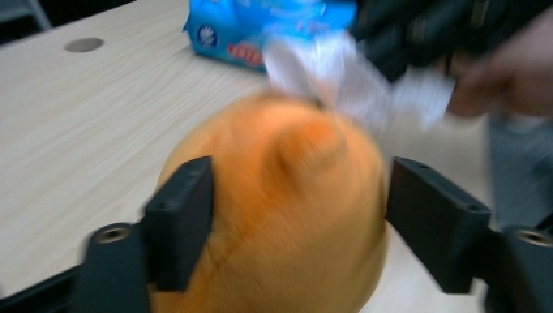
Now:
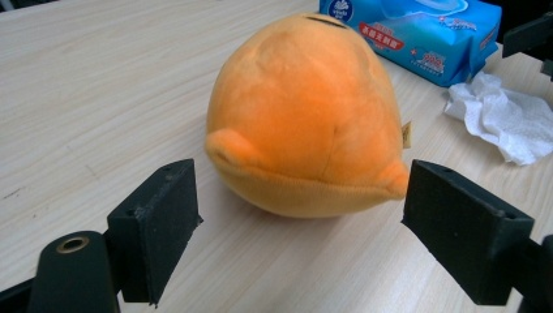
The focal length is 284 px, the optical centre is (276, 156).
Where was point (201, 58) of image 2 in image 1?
[58, 118]
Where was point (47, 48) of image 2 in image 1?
out of view
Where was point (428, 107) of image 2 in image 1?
hidden
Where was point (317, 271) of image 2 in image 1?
out of view
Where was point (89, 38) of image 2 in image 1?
out of view
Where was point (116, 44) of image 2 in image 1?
out of view
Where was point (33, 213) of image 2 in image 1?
out of view
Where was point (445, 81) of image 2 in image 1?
hidden
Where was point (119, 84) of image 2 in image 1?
out of view
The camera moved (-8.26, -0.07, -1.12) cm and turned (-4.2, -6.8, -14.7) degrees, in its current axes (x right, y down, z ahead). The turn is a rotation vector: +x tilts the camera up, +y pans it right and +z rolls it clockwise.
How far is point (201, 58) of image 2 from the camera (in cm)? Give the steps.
Match in image 1: (58, 118)
Lens distortion: small
With the camera's turn undone = (58, 118) rotated by (4.2, 6.8, 14.7) degrees = (121, 53)
Disparity in x = 121 − 201 = -80 px
Pixels from centre = 121 − 276 = -155 px
Depth = (focal length × move right − pixels from centre × move ahead) ÷ disparity = (284 × (-8.26) − (-155) × (-1.12)) ÷ (-80) = (-2345.84 − 173.6) ÷ (-80) = -2519.44 ÷ (-80) = 31.5 cm
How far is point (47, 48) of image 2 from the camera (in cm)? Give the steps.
Match in image 1: out of view, so can't triangulate
Depth ≈ 29.1 cm
